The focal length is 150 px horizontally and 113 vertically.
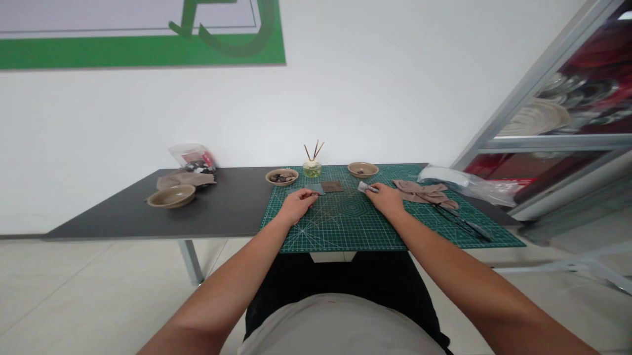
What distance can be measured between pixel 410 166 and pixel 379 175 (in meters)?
0.172

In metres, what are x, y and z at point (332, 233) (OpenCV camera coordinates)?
(0.046, 0.176, 0.370)

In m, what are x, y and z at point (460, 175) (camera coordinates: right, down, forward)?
(0.497, -0.011, 0.519)

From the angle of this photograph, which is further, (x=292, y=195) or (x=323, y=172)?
(x=323, y=172)

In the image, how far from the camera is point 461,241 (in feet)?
1.144

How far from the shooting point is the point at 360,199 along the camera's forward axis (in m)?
0.473

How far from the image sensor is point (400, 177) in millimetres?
582

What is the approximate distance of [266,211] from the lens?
433 mm

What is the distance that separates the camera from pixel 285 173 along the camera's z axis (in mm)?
558

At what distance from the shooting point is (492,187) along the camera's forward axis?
0.496m

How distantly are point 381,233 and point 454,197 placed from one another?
0.312 metres

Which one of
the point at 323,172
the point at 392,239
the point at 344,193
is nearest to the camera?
the point at 392,239

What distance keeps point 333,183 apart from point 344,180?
55 mm

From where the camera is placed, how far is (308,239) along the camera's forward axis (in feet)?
1.172

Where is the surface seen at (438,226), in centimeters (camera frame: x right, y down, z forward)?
(31.0, 15.9, 38.2)

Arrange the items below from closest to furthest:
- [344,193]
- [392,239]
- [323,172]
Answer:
[392,239], [344,193], [323,172]

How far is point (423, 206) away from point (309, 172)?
389 mm

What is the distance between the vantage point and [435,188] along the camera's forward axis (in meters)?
0.486

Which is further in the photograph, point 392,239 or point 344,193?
point 344,193

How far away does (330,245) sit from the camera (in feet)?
1.127

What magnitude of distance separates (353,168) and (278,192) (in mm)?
313

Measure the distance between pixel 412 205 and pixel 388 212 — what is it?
130 mm
